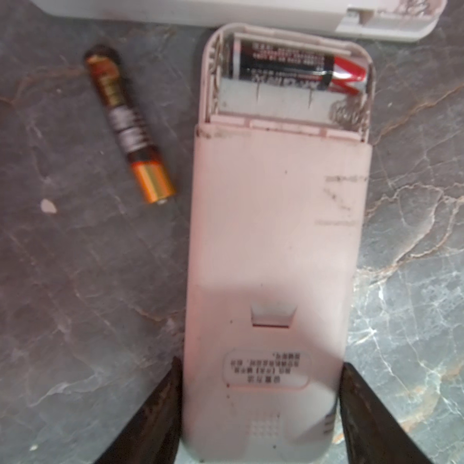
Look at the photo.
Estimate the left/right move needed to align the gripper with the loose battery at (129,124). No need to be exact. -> left by 0.04 metres
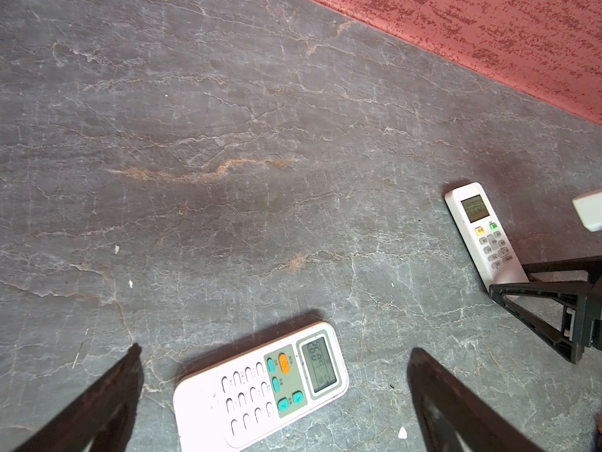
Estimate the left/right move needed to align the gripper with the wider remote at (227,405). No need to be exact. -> left by 0.03 metres
